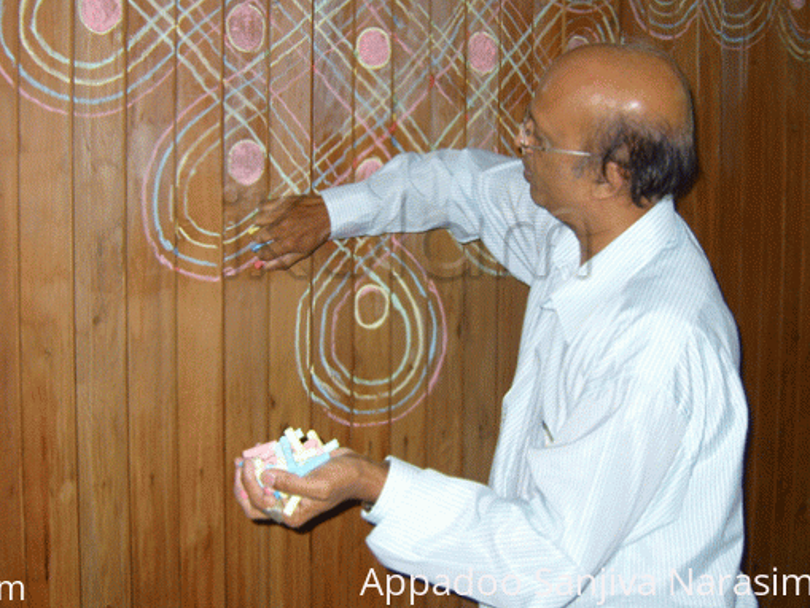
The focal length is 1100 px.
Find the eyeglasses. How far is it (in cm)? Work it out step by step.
Pixel: (532, 144)
Edges: (519, 132), (589, 156)
Size in the image = √((589 − 519)² + (156 − 132)²) = 74 px
Real size ≈ 11.3 cm
Distance from the camera = focal length × real size ÷ size in the image = 1100 × 11.3 ÷ 74 = 168.0 cm
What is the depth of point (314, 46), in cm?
195.0
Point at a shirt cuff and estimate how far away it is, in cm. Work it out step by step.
Pixel: (392, 491)
Edges: (371, 522), (408, 463)
Size in the image = √((408 − 371)² + (522 − 463)²) = 70 px
Real size ≈ 9.3 cm
Distance from the camera = focal length × real size ÷ size in the image = 1100 × 9.3 ÷ 70 = 146.1 cm
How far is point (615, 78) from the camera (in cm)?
157.1
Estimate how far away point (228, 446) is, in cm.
191.9
